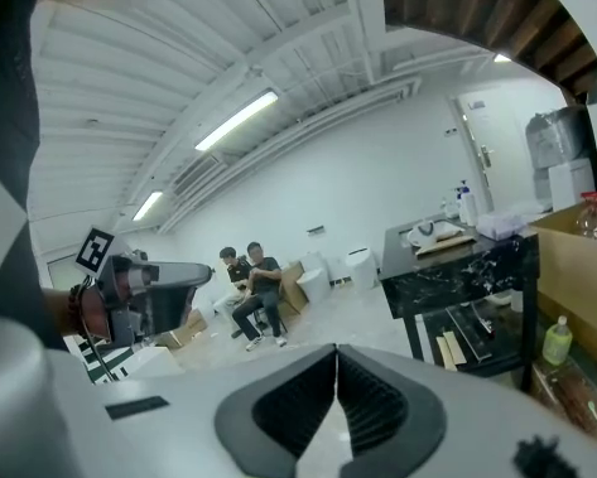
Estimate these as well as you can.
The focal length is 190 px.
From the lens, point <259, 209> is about 11.9 ft away.
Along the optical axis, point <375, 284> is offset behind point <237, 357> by 1.7 ft.
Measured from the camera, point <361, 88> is 7.8 ft away.
